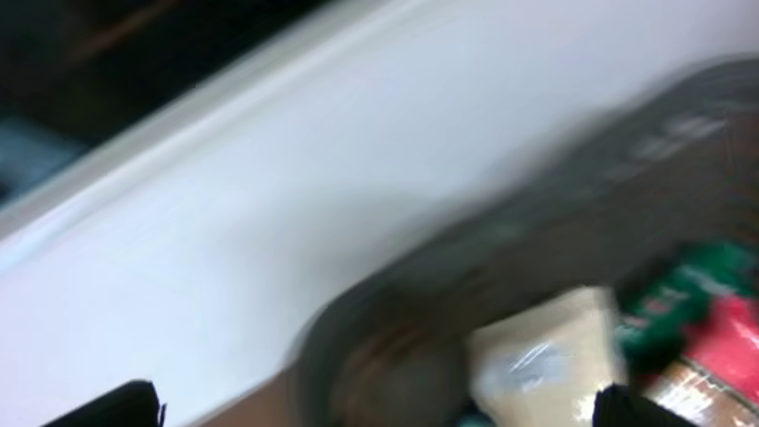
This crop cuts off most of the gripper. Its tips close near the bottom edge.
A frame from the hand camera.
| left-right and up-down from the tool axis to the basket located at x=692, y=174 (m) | right 0.285 and down 0.043 |
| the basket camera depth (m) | 0.398 |
